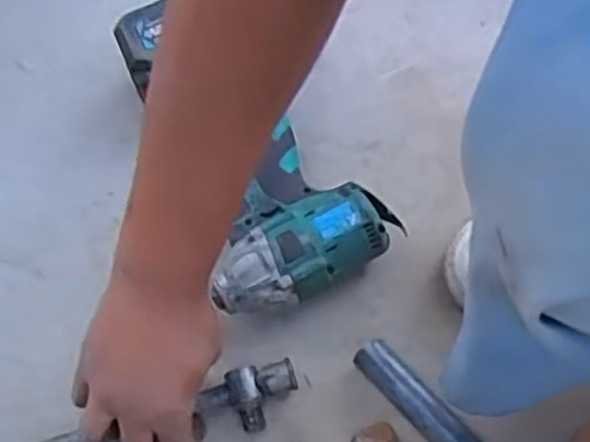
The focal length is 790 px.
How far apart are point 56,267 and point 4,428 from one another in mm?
126

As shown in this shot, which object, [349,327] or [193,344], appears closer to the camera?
[193,344]

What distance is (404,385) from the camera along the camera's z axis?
53.1cm

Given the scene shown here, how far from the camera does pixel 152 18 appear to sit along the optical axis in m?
0.594

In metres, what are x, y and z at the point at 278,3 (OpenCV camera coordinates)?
(-0.007, -0.092, 0.342)

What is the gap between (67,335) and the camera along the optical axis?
575mm

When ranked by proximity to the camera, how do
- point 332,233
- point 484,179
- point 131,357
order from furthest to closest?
1. point 332,233
2. point 131,357
3. point 484,179

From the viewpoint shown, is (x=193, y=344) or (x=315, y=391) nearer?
(x=193, y=344)

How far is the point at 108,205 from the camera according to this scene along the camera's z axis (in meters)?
0.618

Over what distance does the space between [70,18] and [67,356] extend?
30.4 cm

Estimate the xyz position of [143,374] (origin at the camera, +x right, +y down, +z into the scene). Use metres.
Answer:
(-0.089, 0.091, 0.459)

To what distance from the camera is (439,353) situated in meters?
0.551

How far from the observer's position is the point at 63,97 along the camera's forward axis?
0.653 meters

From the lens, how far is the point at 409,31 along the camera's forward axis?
0.668 m

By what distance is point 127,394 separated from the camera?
1.538 feet

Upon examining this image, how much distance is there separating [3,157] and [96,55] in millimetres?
117

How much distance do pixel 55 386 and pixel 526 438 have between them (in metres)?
0.331

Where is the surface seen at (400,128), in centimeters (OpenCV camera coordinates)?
(8.4, -7.4, 64.3)

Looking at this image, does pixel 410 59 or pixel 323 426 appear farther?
pixel 410 59

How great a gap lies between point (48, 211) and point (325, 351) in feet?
0.792

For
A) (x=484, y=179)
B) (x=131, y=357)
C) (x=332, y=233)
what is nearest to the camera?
(x=484, y=179)

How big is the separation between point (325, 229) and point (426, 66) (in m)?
0.205

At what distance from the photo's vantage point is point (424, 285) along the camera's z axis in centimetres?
59.1
